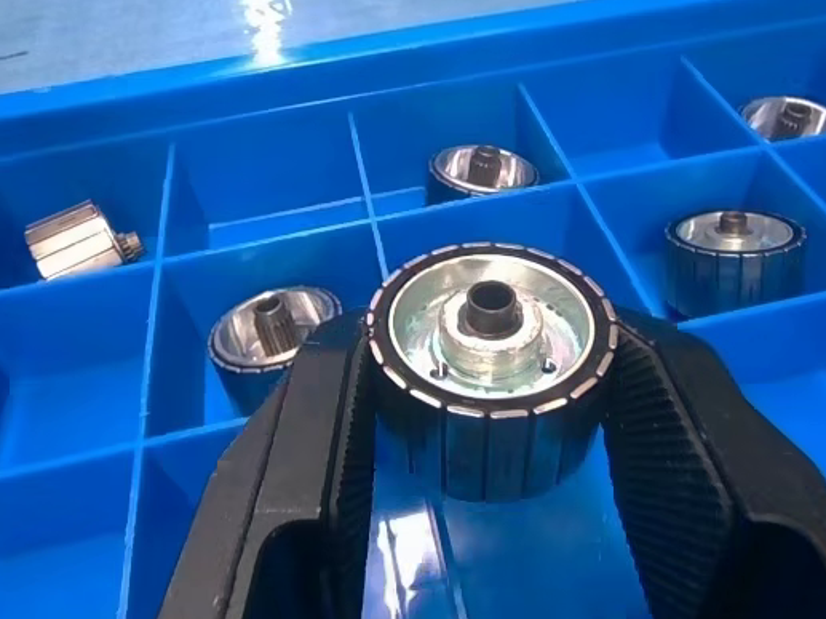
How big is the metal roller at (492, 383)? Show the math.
Physical size ≈ 3.7 cm
Edges: (492, 245), (492, 499)
Apparent size = 499 - 245 = 254 px
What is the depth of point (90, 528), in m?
0.141
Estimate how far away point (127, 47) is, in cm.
33.0
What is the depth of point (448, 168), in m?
0.191
